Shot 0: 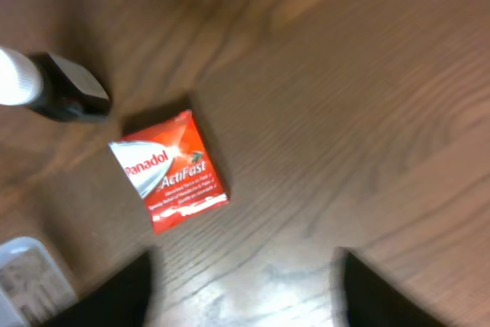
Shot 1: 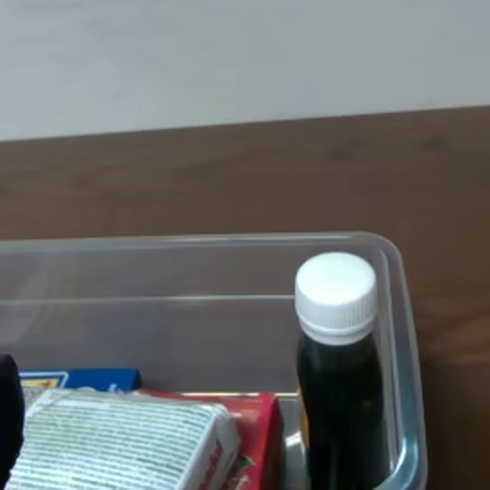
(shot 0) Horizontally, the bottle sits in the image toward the left.
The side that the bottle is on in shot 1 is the right.
